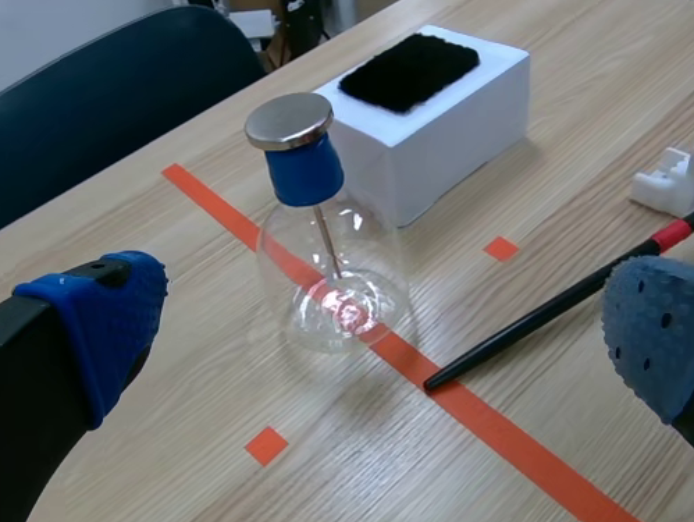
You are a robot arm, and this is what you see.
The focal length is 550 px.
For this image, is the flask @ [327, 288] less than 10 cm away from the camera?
no
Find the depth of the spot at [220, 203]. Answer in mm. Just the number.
503
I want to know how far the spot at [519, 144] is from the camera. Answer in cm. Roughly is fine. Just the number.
49
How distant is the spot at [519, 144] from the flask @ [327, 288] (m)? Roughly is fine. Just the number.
0.26
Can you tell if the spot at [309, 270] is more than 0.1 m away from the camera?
yes
